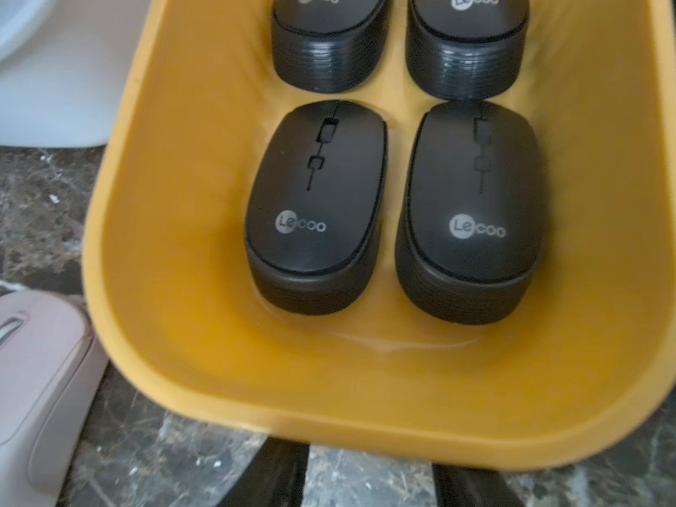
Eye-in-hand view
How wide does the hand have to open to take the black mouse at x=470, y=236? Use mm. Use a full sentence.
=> The breadth of the black mouse at x=470, y=236 is about 55 mm.
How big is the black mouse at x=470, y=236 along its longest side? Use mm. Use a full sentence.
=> At full length, the black mouse at x=470, y=236 measures close to 91 mm.
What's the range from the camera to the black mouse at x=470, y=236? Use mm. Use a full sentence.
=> Looking through the camera, the black mouse at x=470, y=236 is about 107 mm away.
